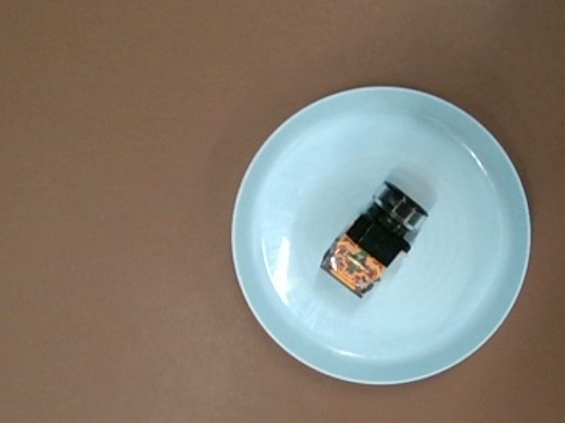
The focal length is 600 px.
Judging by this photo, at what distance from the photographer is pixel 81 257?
41.3 centimetres

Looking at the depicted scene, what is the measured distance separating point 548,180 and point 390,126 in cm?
10.9

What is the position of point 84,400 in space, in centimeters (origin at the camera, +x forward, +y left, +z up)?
(41.7, 13.2, -12.8)

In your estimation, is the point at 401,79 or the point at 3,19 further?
the point at 3,19

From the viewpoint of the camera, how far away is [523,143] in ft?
1.23

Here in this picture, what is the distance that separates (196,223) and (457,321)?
181mm

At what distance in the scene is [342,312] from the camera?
38.7cm

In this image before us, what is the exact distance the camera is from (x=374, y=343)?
15.15 inches

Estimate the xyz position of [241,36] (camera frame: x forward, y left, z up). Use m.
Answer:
(0.394, 0.025, 0.110)

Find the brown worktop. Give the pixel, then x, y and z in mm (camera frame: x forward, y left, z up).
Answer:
(44, 106), at (411, 151, 67)

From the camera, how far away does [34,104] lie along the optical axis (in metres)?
0.41

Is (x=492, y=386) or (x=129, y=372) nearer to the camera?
(x=492, y=386)

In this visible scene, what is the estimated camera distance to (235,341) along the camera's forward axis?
0.40 m

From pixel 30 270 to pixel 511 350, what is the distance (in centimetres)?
32.3

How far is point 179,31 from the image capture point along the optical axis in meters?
0.40

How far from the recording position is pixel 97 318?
1.356ft

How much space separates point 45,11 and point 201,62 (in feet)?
0.34
